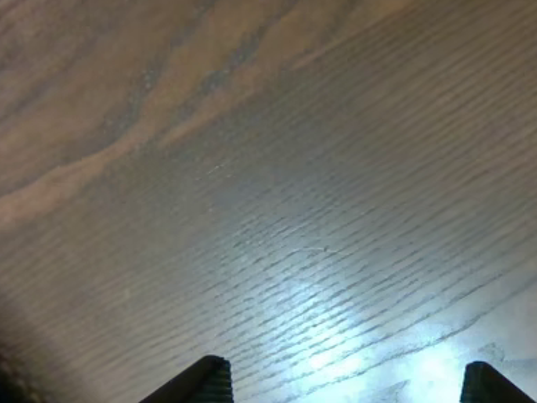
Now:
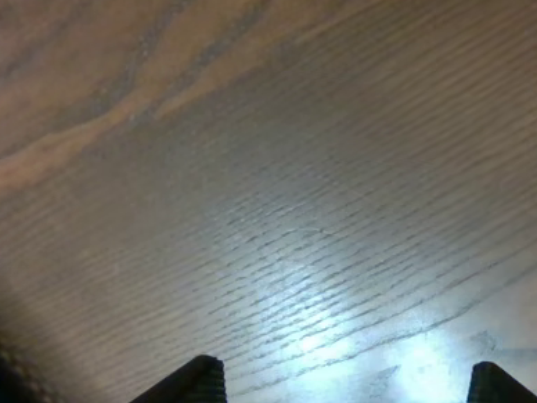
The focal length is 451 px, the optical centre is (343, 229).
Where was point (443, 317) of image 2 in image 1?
[450, 330]
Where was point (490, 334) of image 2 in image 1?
[498, 345]
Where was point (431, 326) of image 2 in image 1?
[438, 339]
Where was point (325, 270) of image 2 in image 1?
[331, 288]
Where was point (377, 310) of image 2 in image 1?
[384, 326]
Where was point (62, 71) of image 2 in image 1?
[70, 106]
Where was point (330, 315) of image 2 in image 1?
[337, 332]
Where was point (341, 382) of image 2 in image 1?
[351, 399]
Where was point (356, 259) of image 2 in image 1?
[361, 276]
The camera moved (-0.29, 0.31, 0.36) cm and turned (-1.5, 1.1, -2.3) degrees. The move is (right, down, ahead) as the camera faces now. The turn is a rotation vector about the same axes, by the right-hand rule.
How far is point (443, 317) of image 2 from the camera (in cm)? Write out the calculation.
Match in image 1: (450, 330)
Lens distortion: small
With the camera's turn undone = (450, 330) rotated by (1.5, -1.1, 2.3) degrees = (436, 321)
Shift in x = 436 - 443 = -7 px, too small to triangulate
Estimated depth ≈ 25.2 cm
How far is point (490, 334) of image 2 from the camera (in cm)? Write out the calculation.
Match in image 1: (498, 345)
Lens distortion: small
With the camera's turn undone = (498, 345) rotated by (1.5, -1.1, 2.3) degrees = (483, 338)
Shift in x = 483 - 490 = -7 px, too small to triangulate
Estimated depth ≈ 25.5 cm
